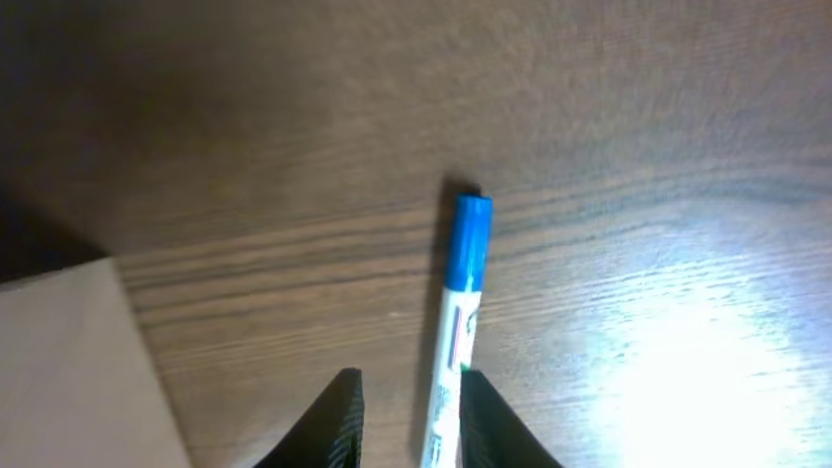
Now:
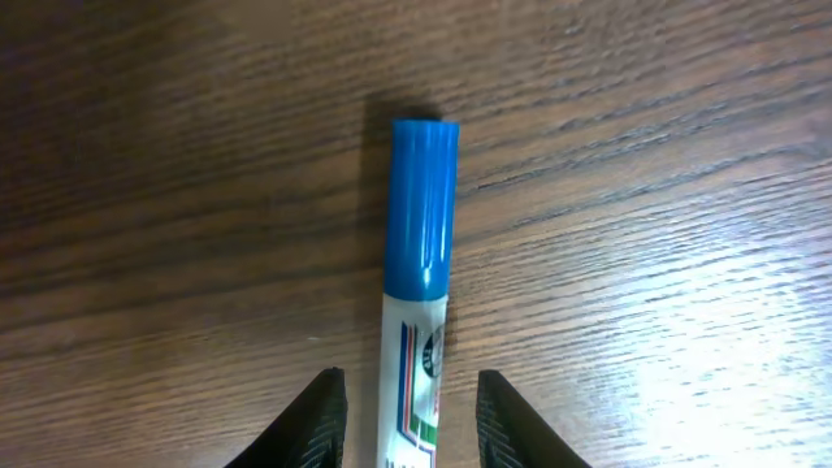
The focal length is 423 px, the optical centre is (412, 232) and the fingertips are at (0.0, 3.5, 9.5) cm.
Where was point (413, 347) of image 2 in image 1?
[462, 317]
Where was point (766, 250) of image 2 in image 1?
[658, 273]
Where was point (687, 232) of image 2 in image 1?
[615, 261]
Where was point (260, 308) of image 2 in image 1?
[365, 294]
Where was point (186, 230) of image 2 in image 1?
[327, 245]
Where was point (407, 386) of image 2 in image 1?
[457, 339]
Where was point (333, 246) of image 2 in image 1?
[415, 258]
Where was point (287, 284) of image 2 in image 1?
[383, 279]
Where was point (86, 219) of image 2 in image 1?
[266, 234]
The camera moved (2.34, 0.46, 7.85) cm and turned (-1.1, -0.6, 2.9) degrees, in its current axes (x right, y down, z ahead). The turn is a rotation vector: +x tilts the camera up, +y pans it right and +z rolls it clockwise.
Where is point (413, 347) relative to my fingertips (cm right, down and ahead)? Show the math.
Same point in image 1: (462, 317)
Lens distortion: small
Corrected for the turn = (462, 317) rotated by (1.1, 0.6, -2.9) degrees = (470, 306)
Shift in x = 470 − 413 = 57 px
Pixels from centre = 470 − 412 = 58 px
Depth = (focal length × move right − pixels from centre × move ahead) / shift = (423 × 2.34 − 58 × 7.85) / 57 = (989.82 − 455.3) / 57 = 534.52 / 57 = 9.4 cm
Right of the camera = (x − centre x) × depth / focal length = (413 − 412) × 9.4 / 423 = 0.0 cm
Down from the camera = (y − centre y) × depth / focal length = (347 − 232) × 9.4 / 423 = 2.6 cm
Offset = (right, down, depth) − fingertips = (0.0, 2.6, 9.4) − (0.0, 3.5, 9.5) = (0.0, -0.9, -0.1) cm
If I closed now, would that point be between the fingertips? yes
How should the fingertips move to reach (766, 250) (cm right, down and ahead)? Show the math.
Same point in image 1: (658, 273)
Lens distortion: small
Corrected for the turn = (658, 273) rotated by (1.1, 0.6, -2.9) degrees = (665, 252)
Shift in x = 665 − 766 = -101 px
Pixels from centre = 665 − 412 = 253 px
Depth = (focal length × move right − pixels from centre × move ahead) / shift = (423 × 2.34 − 253 × 7.85) / (-101) = (989.82 − 1986.05) / (-101) = -996.23 / (-101) = 9.9 cm
Right of the camera = (x − centre x) × depth / focal length = (766 − 412) × 9.9 / 423 = 8.3 cm
Down from the camera = (y − centre y) × depth / focal length = (250 − 232) × 9.9 / 423 = 0.4 cm
Offset = (right, down, depth) − fingertips = (8.3, 0.4, 9.9) − (0.0, 3.5, 9.5) = (8.3, -3.1, 0.4) cm
If I closed now, would that point be between the fingertips? no
